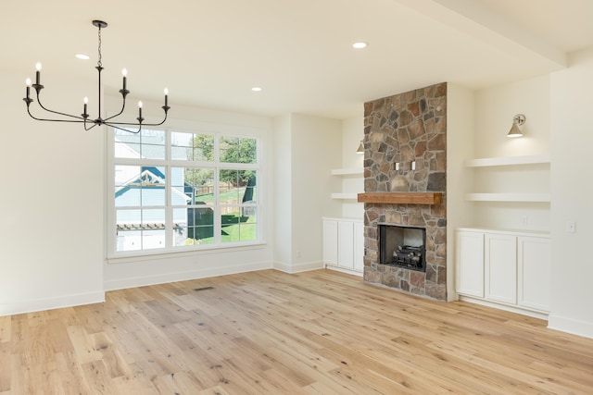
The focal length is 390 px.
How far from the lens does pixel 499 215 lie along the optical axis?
5.16 m

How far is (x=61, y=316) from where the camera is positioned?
443 cm

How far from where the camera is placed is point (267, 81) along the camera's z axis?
4.98 metres

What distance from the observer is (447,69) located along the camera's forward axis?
14.7ft

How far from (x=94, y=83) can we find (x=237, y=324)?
3518 mm

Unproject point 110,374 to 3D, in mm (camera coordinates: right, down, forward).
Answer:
(-1459, 1389, 3039)

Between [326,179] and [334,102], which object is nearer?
[334,102]

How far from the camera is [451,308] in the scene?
15.7 ft

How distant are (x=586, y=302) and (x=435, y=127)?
2561mm

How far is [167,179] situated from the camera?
6.22 meters

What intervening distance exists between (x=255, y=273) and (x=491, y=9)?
17.2ft

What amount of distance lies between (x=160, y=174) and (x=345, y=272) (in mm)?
3542

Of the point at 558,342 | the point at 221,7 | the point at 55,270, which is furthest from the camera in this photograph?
the point at 55,270

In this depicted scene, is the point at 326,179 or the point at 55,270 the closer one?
the point at 55,270

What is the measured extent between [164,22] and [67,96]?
2.34 meters

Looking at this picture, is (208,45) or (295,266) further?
(295,266)

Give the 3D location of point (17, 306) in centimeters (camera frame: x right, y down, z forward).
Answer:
(-327, 128, 453)

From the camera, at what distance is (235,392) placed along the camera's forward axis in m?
2.75

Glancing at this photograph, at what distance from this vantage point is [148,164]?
6020 millimetres

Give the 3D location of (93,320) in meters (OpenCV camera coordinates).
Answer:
(-2.27, 1.37, 4.31)

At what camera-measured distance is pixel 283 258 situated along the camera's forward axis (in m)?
7.06

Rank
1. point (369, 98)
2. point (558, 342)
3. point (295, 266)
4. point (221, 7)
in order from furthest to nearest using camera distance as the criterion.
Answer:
1. point (295, 266)
2. point (369, 98)
3. point (558, 342)
4. point (221, 7)

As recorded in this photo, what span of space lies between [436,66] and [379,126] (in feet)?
5.32
